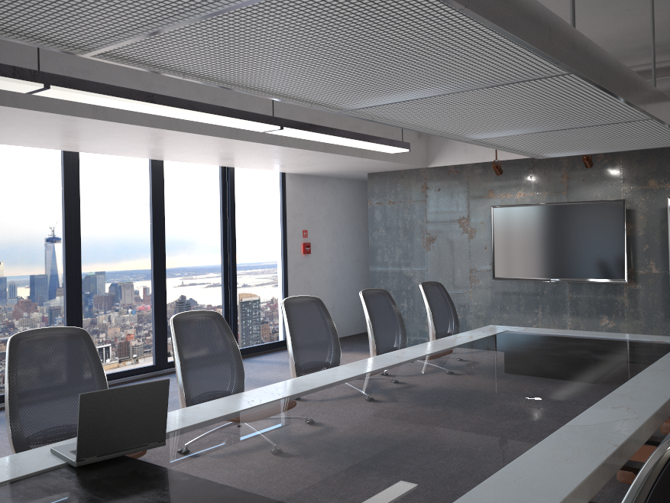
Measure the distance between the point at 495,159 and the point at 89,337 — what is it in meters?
6.58

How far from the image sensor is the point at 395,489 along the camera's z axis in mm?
2242

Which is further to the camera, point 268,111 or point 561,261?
point 561,261

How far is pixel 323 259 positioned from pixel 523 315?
326 centimetres

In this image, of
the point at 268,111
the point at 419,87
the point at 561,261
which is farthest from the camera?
the point at 561,261

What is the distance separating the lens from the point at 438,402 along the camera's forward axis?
3.41 meters

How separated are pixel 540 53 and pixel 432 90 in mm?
801

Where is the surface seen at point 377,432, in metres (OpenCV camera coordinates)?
(0.18, 0.77, 2.90)

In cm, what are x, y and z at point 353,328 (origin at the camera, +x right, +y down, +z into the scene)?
(30, 126, 1118)

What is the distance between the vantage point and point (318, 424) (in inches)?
120

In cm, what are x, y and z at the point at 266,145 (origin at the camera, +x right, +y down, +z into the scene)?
(-70, -108, 686)

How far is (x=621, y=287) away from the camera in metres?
7.97

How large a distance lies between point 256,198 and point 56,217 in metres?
3.02

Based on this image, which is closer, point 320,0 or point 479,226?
point 320,0

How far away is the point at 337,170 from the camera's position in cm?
957

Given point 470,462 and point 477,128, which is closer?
point 470,462

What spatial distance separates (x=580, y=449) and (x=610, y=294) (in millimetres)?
5889

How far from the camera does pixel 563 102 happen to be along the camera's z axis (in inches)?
152

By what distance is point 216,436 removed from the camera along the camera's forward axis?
2.88m

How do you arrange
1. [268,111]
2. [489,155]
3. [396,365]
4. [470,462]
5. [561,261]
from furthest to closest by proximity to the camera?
1. [489,155]
2. [561,261]
3. [268,111]
4. [396,365]
5. [470,462]

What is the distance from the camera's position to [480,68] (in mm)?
3012

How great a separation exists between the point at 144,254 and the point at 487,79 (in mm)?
5625

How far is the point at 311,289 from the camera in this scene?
10.3 metres
